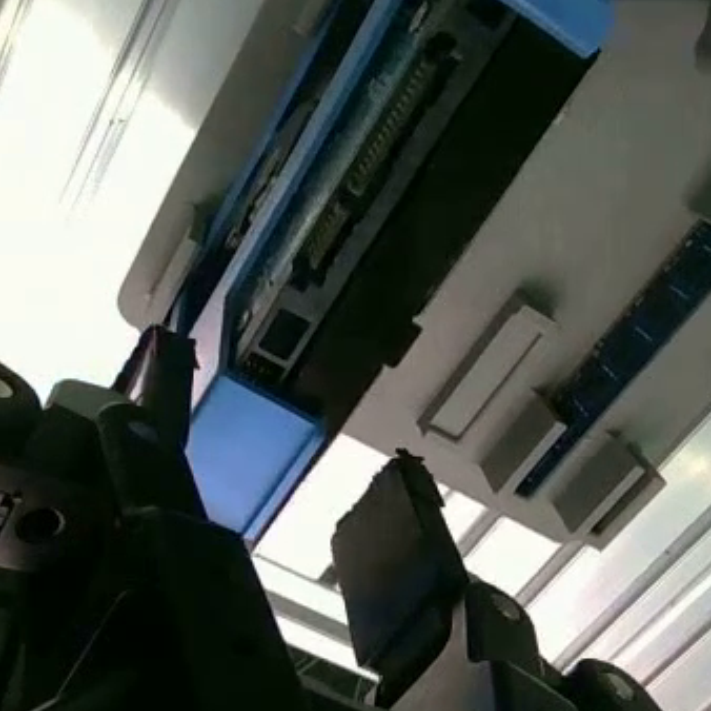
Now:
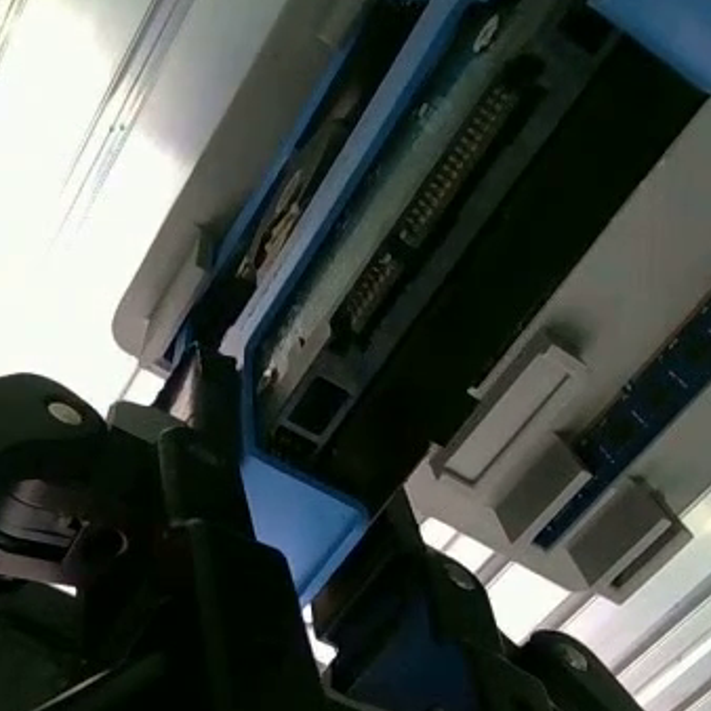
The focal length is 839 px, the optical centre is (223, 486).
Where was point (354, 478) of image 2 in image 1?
[315, 397]
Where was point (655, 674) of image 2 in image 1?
[651, 619]
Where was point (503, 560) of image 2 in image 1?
[494, 516]
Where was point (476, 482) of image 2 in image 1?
[460, 438]
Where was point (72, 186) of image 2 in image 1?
[78, 177]
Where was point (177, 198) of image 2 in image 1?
[173, 182]
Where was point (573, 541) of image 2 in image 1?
[554, 492]
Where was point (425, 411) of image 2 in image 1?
[368, 336]
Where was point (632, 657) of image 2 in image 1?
[628, 604]
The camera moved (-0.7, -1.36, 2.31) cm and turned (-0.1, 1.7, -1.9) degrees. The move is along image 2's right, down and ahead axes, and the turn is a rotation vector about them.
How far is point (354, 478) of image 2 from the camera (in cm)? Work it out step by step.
Match in image 1: (315, 397)
Lens distortion: small
Corrected for the turn = (315, 397) rotated by (0.1, -1.7, 1.9) degrees = (293, 398)
Disparity in y = 398 − 478 = -80 px
Pixels from centre = 398 − 486 = -88 px
Depth = (focal length × move down − pixels from centre × move ahead) / disparity = (839 × (-1.36) − (-88) × 2.31) / (-80) = (-1141.04 − (-203.28)) / (-80) = -937.76 / (-80) = 11.7 cm
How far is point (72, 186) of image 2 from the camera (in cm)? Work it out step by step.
Match in image 1: (78, 177)
Lens distortion: small
Corrected for the turn = (78, 177) rotated by (0.1, -1.7, 1.9) degrees = (63, 169)
Disparity in y = 169 − 186 = -17 px
Pixels from centre = 169 − 486 = -317 px
Depth = (focal length × move down − pixels from centre × move ahead) / disparity = (839 × (-1.36) − (-317) × 2.31) / (-17) = (-1141.04 − (-732.27)) / (-17) = -408.77 / (-17) = 24.0 cm
